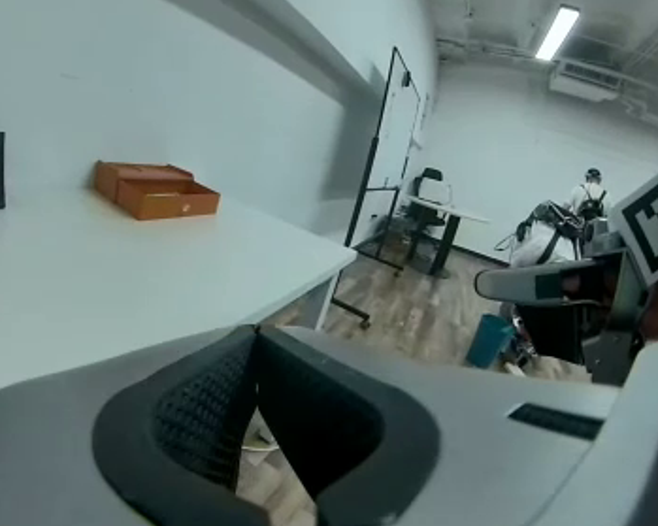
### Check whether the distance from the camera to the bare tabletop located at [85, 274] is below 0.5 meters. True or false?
True.

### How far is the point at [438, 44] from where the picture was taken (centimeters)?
425.1 centimeters.

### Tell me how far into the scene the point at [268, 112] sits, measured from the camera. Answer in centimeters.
121.9 centimeters.

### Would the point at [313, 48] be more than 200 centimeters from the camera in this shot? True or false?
False.

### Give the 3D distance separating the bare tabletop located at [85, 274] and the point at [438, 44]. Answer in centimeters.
604.5 centimeters.

